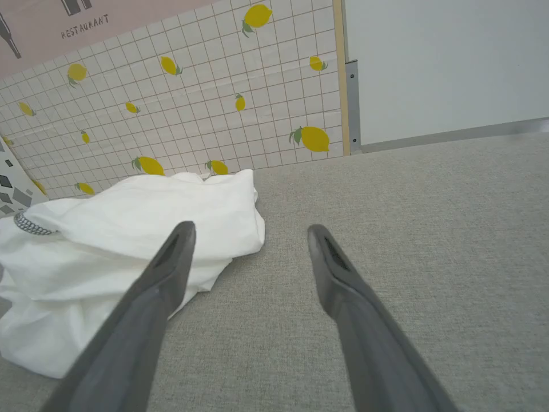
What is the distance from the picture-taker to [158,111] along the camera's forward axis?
0.871 metres

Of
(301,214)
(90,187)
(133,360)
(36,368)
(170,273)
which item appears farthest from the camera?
(90,187)

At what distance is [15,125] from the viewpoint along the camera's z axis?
3.051 ft

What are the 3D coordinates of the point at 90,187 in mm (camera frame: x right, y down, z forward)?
(-746, -73, 1061)

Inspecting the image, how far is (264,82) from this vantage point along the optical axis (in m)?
0.804

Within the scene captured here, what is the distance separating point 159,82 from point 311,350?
878 millimetres

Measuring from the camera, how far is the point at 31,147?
983mm

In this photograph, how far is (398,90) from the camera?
38.10 inches

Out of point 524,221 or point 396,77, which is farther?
point 396,77

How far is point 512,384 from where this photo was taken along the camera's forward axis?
148 mm

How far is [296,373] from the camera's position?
0.163 m

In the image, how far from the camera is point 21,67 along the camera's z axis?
2.661ft

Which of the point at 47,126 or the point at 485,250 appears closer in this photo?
the point at 485,250

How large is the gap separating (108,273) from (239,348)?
0.350 feet

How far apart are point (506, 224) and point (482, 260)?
5.5cm

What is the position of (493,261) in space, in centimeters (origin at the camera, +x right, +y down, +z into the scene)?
(15.4, 3.9, 21.4)

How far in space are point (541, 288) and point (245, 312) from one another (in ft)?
0.637

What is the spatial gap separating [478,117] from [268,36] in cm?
75.3

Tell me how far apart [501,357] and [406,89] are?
977 millimetres

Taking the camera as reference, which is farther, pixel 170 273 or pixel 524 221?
pixel 524 221

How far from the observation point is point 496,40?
0.872 metres

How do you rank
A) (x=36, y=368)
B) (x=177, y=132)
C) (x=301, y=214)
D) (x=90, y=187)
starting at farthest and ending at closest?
(x=90, y=187), (x=177, y=132), (x=301, y=214), (x=36, y=368)

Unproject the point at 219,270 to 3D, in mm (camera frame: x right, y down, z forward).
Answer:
(-45, 53, 230)
